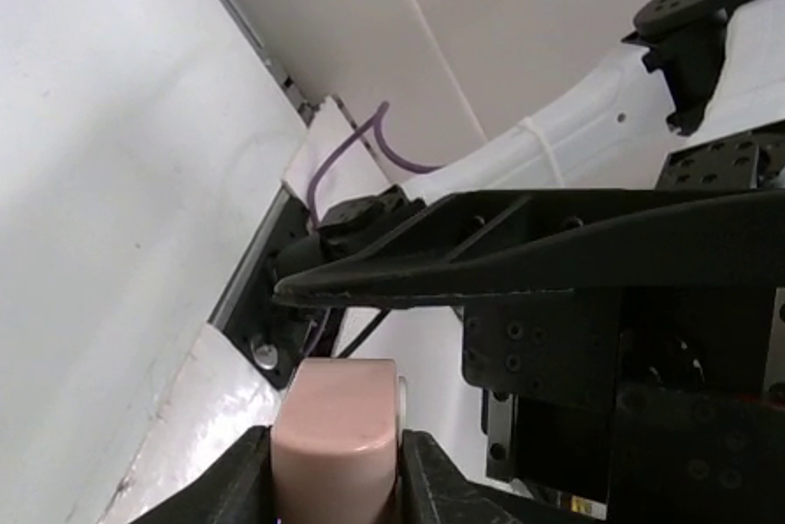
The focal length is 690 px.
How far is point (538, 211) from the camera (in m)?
0.186
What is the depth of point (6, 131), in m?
0.406
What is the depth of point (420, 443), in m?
0.129
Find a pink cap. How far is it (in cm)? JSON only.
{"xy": [336, 426], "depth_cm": 12.5}
